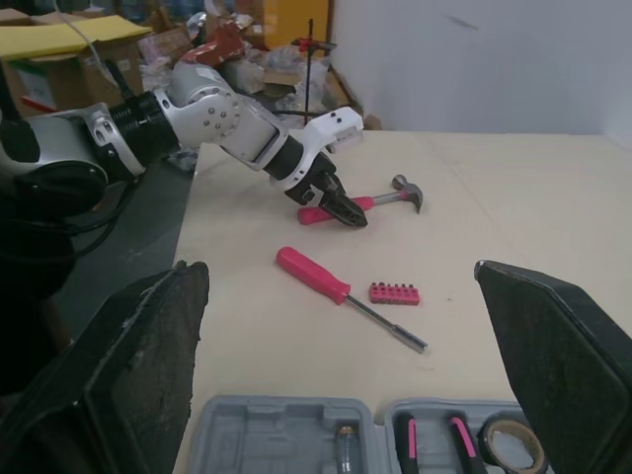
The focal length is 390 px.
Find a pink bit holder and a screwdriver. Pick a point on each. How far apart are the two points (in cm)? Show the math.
Pink bit holder: pixel (382, 293), depth ≈ 37.5 cm
Screwdriver: pixel (290, 259), depth ≈ 39.2 cm
Gap in the image plane ≈ 9.6 cm
Depth gap = 39.2 - 37.5 = 1.7 cm
Distance = √(gap in the image plane² + depth gap²) = √(9.6² + 1.7²) = 9.7 cm
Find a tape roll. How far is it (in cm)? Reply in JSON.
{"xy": [512, 424], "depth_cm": 27.8}
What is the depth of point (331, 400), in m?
0.28
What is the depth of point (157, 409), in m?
0.07
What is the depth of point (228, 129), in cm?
37.0
